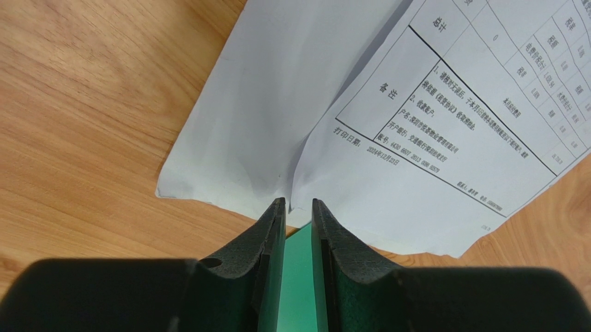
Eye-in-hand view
### tcp to the sheet at (452, 132) along the approach axis, how far
Answer in millimetres.
~46mm

### Looking at the gripper, is the sheet at (452, 132) off to its left or its right?
Right

